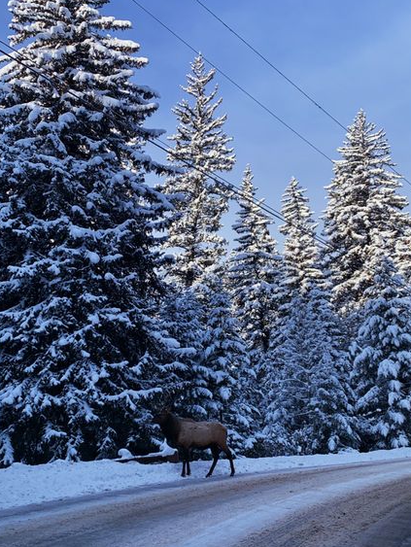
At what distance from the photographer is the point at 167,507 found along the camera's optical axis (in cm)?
635

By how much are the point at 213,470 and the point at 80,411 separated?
11.0 feet

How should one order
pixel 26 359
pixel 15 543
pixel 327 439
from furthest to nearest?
1. pixel 327 439
2. pixel 26 359
3. pixel 15 543

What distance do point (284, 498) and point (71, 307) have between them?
23.8 feet

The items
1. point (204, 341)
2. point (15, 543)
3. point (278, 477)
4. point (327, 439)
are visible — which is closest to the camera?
point (15, 543)

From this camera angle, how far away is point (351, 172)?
38.2 meters

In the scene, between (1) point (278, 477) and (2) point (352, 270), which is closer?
(1) point (278, 477)

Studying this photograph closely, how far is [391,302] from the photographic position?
2519 centimetres

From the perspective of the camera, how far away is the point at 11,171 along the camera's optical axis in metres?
12.5

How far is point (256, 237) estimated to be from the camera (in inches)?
1340

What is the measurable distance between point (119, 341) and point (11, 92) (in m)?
7.96

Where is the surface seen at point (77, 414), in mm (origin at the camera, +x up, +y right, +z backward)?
(-3286, -2991, -10952)

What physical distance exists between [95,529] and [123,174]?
34.2 feet

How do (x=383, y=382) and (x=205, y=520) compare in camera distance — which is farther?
(x=383, y=382)

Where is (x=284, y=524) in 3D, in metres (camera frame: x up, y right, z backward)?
(-2.99, 0.94, -5.59)

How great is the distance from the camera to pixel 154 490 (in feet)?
26.2

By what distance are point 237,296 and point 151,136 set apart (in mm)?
19797

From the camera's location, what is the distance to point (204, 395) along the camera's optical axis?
16777 millimetres

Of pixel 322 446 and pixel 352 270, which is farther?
pixel 352 270

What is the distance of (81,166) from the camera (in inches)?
504

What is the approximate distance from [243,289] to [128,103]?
19.4 meters

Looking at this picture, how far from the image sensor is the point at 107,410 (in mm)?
12051

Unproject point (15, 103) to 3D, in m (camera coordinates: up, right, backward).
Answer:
(5.20, -5.83, -14.56)
